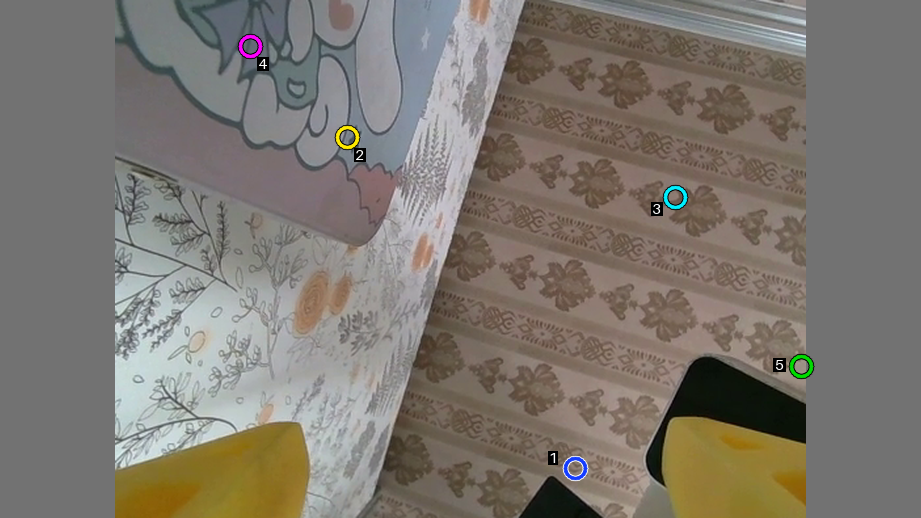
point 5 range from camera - 62.1 centimeters
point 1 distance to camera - 64.8 centimeters
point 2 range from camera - 11.2 centimeters
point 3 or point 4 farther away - point 3
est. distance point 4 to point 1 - 67.1 centimeters
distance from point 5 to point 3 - 26.3 centimeters
